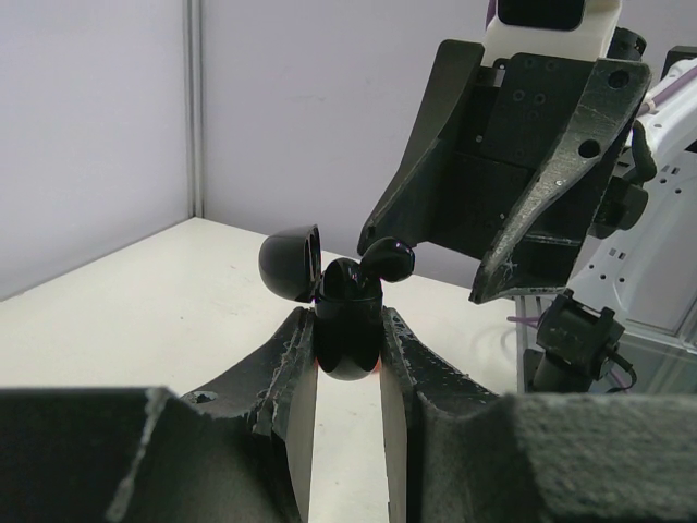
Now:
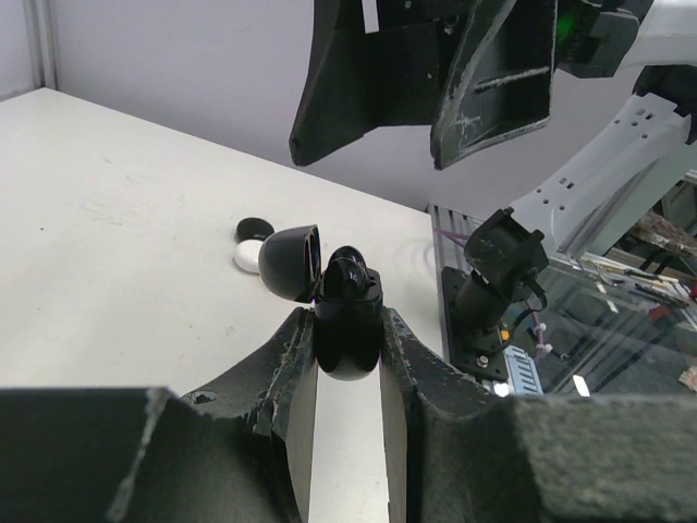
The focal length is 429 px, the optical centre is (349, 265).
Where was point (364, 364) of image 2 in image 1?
on the gripper
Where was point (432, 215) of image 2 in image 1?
[518, 302]
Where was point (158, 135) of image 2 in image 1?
hidden
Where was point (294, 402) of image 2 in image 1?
on the gripper
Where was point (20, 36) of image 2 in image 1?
[183, 184]
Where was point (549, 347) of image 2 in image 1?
hidden
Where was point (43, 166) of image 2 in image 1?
[187, 272]
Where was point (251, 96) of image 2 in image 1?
[346, 209]
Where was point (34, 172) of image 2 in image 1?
[181, 277]
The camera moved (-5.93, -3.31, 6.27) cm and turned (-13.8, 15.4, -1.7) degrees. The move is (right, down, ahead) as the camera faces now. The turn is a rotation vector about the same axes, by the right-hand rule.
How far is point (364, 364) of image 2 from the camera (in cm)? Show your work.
In image 1: it moves with the camera, so can't triangulate
Estimated depth: about 12.8 cm
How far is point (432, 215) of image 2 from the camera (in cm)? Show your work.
In image 1: (518, 302)
Lens distortion: small
Corrected for the turn = (518, 302) rotated by (13.8, -15.4, 1.7) degrees = (396, 201)
Parallax in x = 396 - 432 = -36 px
Pixels from centre = 396 - 349 = 47 px
Depth = (focal length * move right - pixels from centre * move ahead) / parallax = (429 * (-5.93) - 47 * 6.27) / (-36) = (-2543.97 - 294.69) / (-36) = -2838.66 / (-36) = 78.9 cm
